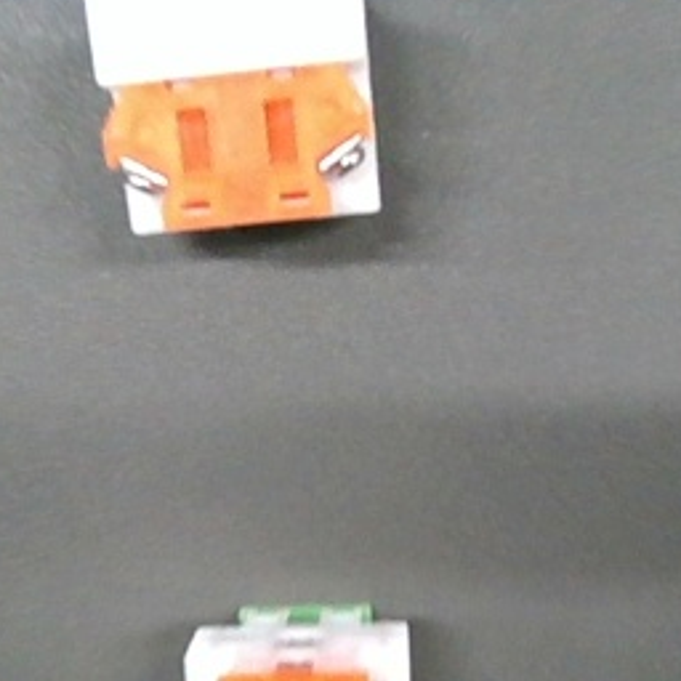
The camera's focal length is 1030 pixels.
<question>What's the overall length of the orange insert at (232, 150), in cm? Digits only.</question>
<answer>3.7</answer>
